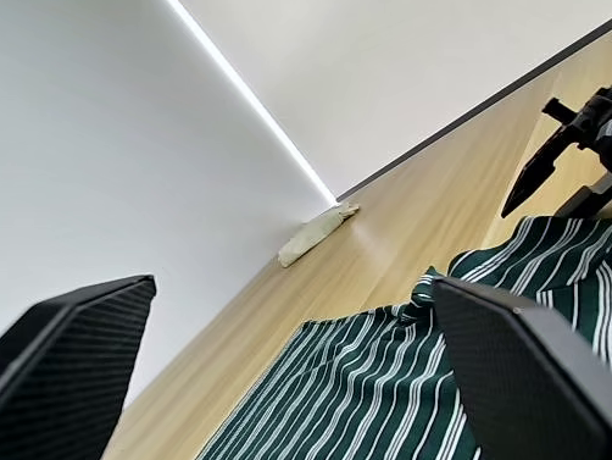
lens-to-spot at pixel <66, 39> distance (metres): 0.807
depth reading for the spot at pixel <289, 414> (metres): 0.360
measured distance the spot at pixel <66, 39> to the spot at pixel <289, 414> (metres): 0.913
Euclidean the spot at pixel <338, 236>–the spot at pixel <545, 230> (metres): 0.504
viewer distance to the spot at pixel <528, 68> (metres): 0.778
